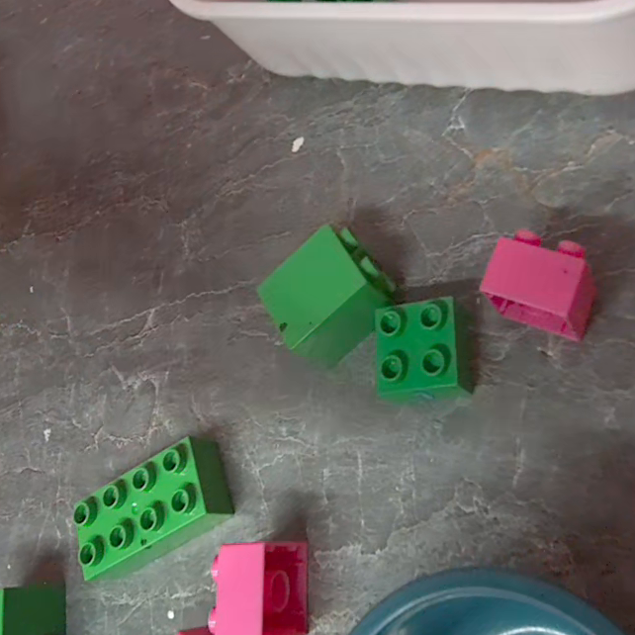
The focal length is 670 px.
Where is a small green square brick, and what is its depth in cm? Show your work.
Pixel: (416, 329)
Edge pixels: (415, 301), (425, 397)
Apparent size = √((425 − 415)² + (397 − 301)²) = 97 px
Physical size ≈ 3.3 cm
Depth = focal length × physical size ÷ apparent size = 670 × 3.3 ÷ 97 = 22.8 cm
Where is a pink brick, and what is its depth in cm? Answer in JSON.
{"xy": [258, 573], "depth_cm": 23.1}
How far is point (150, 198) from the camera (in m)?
0.35
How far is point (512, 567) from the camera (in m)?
0.23
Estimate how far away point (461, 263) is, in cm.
26.8
